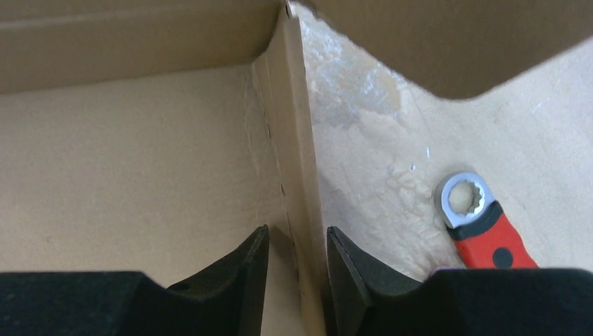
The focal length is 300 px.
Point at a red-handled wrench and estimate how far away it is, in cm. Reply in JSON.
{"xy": [482, 232], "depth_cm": 17.3}
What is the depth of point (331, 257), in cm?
12.1
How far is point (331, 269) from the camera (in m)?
0.128
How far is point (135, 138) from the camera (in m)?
0.155
